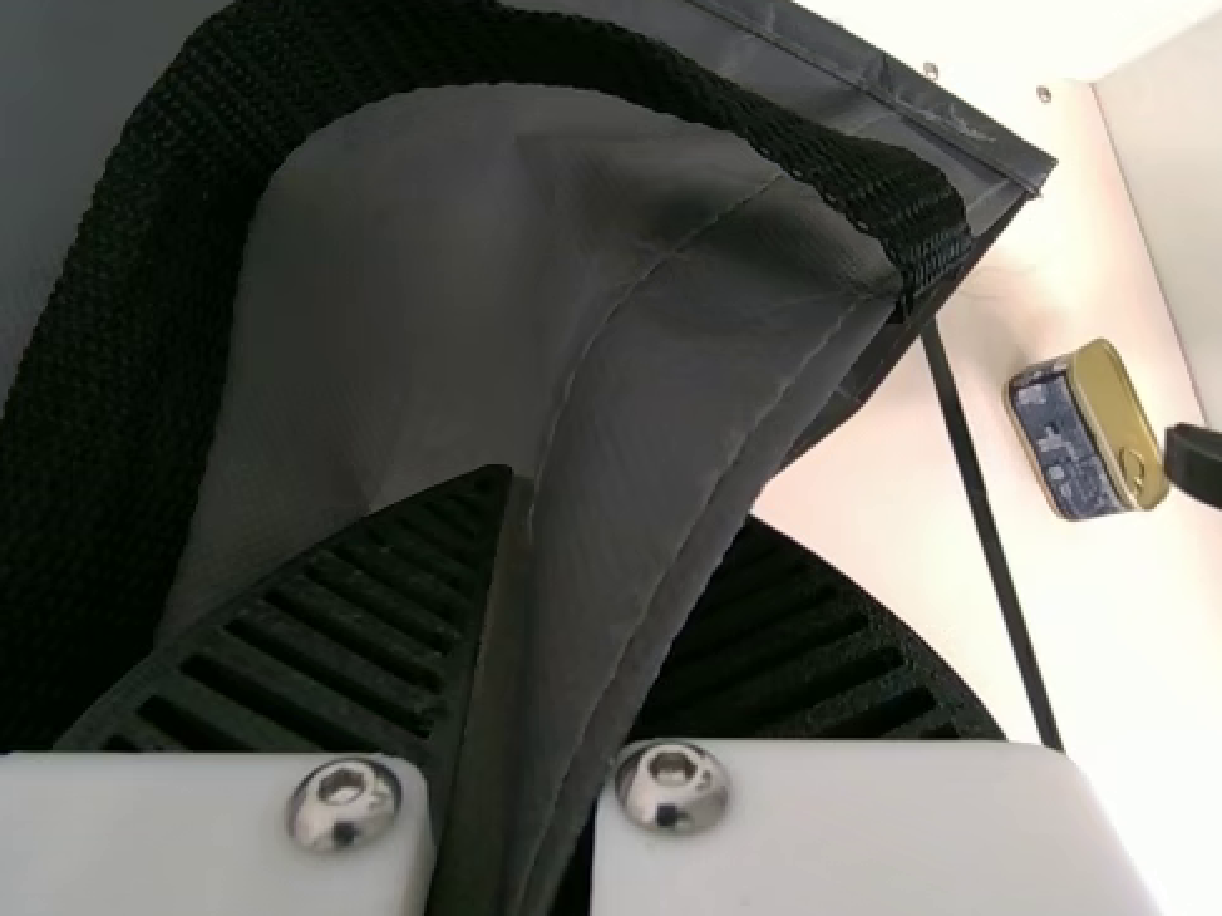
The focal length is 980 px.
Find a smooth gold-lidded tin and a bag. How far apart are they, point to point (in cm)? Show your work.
Smooth gold-lidded tin: pixel (1077, 412), depth ≈ 54.2 cm
Bag: pixel (437, 212), depth ≈ 18.5 cm
Gap across the image ≈ 28.6 cm
Depth gap = 54.2 - 18.5 = 35.7 cm
Straight-line distance = √(gap across the image² + depth gap²) = √(28.6² + 35.7²) = 45.7 cm
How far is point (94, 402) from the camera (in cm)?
15.2
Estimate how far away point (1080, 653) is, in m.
0.55
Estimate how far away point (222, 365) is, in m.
0.18
